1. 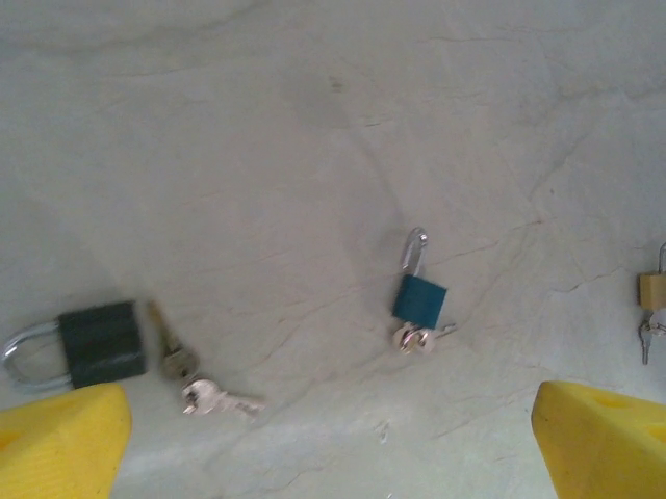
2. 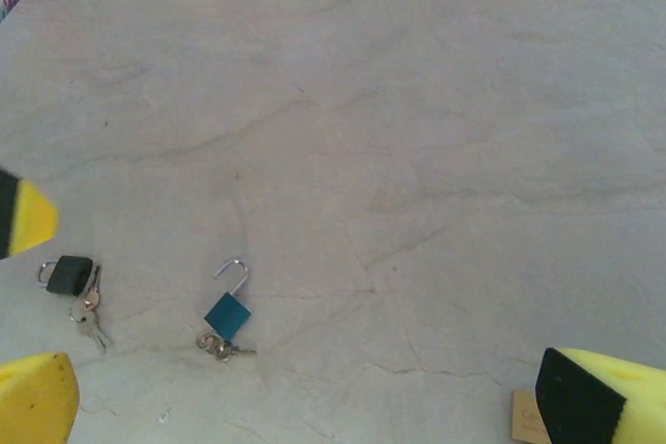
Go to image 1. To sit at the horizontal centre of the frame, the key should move right.
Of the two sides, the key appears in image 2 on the left.
